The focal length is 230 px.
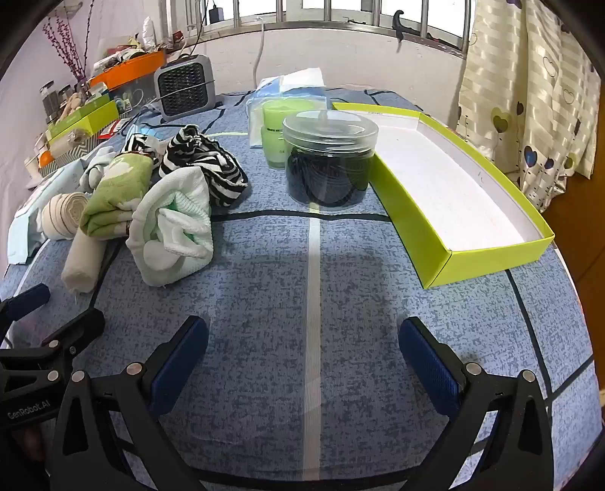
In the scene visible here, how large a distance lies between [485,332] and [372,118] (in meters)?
0.293

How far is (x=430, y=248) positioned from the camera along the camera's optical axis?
0.112 metres

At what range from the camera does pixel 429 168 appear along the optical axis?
21.6cm

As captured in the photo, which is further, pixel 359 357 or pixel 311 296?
pixel 311 296

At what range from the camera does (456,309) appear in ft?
0.368

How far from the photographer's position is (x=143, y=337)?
102mm

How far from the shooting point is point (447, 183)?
0.197 meters

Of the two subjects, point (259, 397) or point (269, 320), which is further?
point (269, 320)

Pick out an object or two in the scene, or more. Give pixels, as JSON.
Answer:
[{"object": "clear jar", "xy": [329, 158]}]

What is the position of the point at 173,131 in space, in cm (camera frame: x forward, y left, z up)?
(31.2, 21.5, 20.7)

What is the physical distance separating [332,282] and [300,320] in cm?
2.9

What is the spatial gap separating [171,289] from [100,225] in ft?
0.256

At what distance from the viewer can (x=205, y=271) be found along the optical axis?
13.2 cm

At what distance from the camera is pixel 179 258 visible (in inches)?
4.60

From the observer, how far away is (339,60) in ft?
1.609

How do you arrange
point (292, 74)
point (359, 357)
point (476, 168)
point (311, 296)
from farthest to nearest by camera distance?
1. point (292, 74)
2. point (476, 168)
3. point (311, 296)
4. point (359, 357)

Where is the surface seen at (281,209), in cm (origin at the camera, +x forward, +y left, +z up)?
(16.6, 1.4, 3.2)
